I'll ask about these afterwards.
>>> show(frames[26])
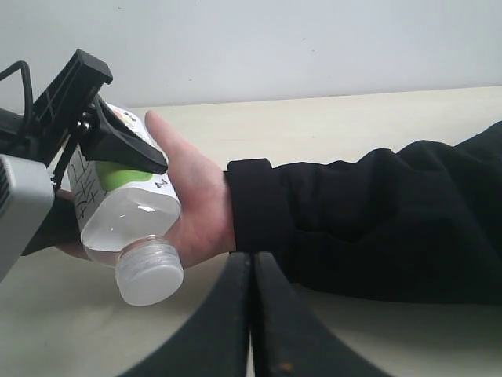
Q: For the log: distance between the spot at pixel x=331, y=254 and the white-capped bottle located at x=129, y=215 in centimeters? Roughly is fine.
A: 14
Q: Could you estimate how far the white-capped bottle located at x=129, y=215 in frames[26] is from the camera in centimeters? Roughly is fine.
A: 24
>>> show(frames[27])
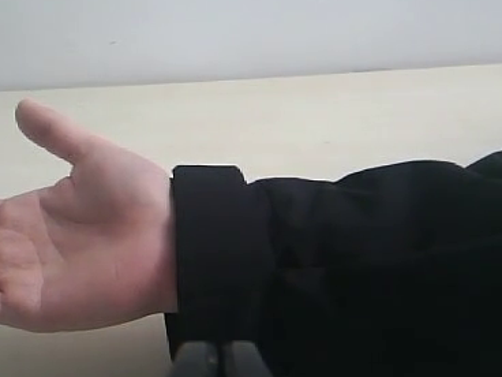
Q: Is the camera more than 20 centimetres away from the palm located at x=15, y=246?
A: yes
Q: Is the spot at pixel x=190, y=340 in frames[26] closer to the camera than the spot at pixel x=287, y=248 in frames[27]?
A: yes
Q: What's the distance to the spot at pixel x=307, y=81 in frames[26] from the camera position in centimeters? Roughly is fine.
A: 67
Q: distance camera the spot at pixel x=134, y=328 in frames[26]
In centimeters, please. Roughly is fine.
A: 32
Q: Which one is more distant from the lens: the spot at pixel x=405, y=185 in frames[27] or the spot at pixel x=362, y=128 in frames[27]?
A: spot at pixel x=362, y=128 in frames[27]
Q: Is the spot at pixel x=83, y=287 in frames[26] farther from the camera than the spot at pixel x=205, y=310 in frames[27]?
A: yes
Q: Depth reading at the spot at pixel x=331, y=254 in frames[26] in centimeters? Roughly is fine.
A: 27
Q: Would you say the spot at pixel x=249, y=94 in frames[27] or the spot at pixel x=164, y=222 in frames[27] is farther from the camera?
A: spot at pixel x=249, y=94 in frames[27]
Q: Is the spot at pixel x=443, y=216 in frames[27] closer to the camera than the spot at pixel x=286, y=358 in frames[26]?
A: no
